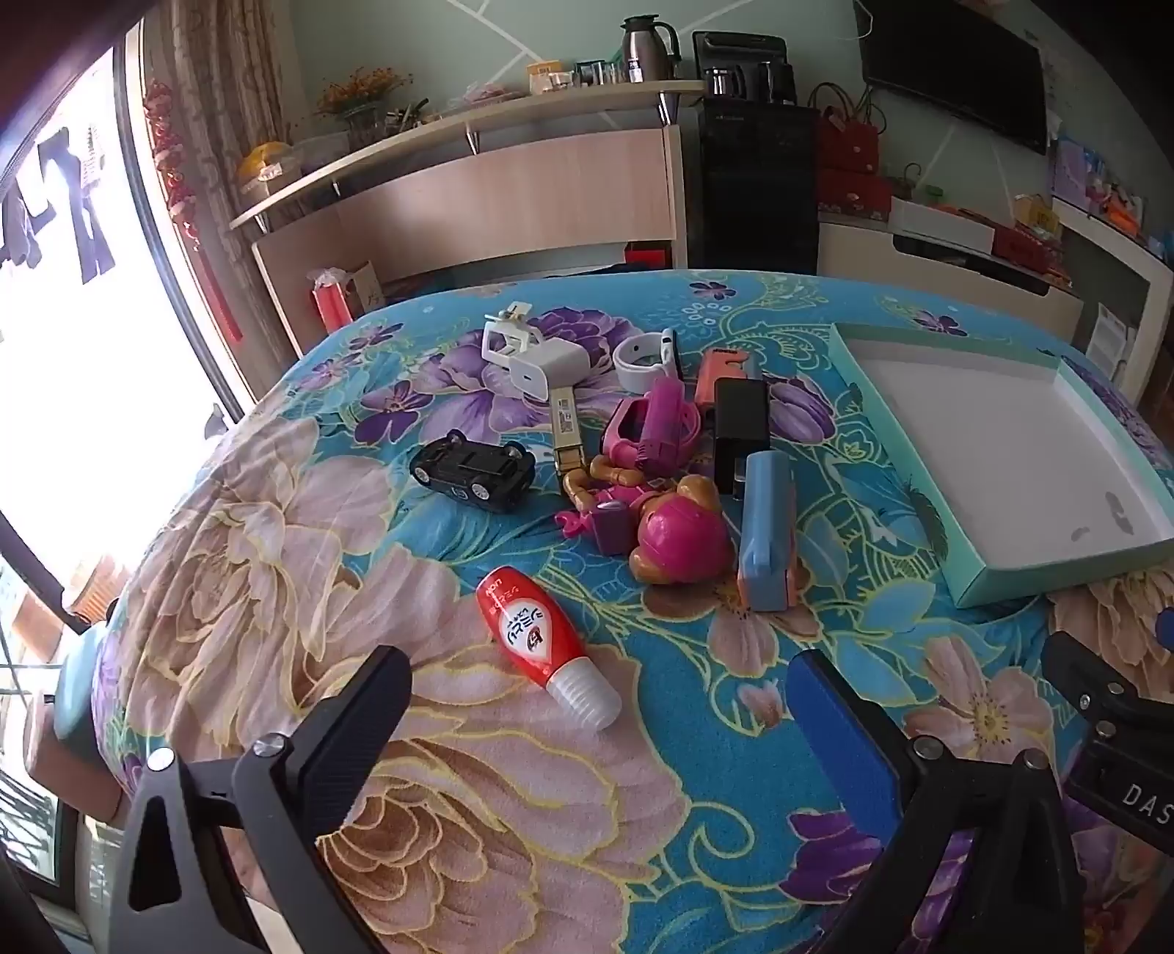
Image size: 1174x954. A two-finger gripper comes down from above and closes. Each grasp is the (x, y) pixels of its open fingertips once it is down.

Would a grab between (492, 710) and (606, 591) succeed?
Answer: Yes

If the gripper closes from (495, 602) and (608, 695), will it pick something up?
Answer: No

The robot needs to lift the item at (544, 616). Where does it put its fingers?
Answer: [[496, 690], [599, 618]]

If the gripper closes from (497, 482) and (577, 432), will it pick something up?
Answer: No

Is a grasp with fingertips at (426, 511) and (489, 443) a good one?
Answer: Yes

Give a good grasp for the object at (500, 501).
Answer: [[456, 542], [525, 440]]

